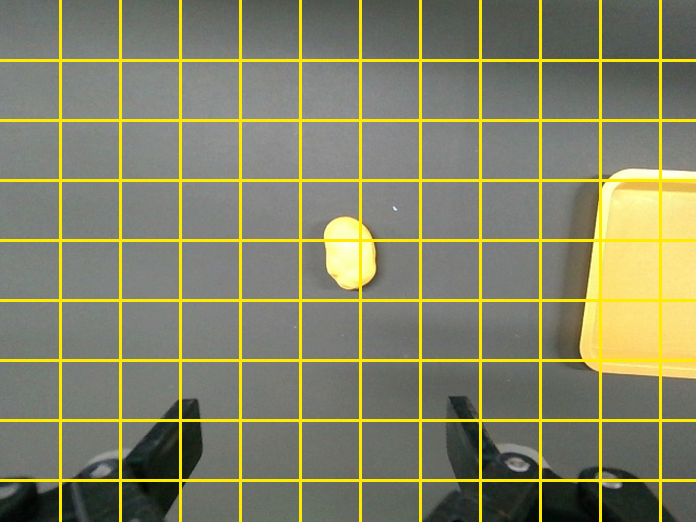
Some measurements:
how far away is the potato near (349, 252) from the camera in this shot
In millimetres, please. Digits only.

532

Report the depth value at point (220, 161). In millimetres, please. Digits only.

569

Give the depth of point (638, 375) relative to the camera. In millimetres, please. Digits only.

576

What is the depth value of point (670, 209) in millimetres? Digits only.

540

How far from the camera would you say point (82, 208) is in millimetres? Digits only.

589

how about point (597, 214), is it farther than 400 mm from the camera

yes

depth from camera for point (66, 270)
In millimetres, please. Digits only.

604

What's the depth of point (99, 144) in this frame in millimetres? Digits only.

575

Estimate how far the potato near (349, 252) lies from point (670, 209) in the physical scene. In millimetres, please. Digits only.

419

